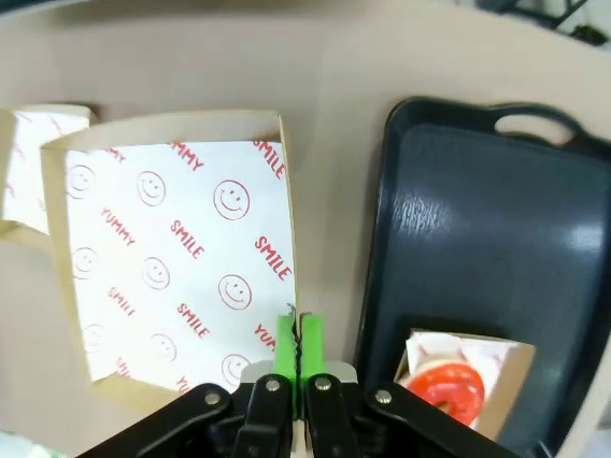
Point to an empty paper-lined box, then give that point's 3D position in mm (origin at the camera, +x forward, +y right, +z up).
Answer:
(176, 257), at (176, -60, -13)

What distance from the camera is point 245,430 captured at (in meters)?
0.08

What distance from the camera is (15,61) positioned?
0.32 m

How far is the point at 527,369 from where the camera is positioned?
327mm

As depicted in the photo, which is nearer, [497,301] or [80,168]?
[80,168]

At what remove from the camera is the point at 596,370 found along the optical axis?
0.33m

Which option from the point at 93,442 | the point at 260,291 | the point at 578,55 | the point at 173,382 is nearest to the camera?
the point at 260,291

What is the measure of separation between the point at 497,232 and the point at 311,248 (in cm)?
17.3

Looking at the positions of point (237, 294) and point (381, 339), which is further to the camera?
point (381, 339)

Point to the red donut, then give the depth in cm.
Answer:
[449, 387], 30.7 cm

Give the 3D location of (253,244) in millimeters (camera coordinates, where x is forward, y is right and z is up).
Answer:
(164, -22, -7)

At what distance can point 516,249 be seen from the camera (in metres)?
0.33

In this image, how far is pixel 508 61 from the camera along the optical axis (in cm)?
30.4

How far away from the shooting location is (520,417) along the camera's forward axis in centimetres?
36.7

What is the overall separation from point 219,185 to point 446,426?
0.13 m

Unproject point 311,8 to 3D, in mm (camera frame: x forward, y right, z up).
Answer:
(306, 6, 194)

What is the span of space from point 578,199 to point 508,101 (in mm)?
121

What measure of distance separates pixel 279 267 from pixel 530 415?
0.40 metres

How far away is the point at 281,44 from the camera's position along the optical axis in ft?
1.03
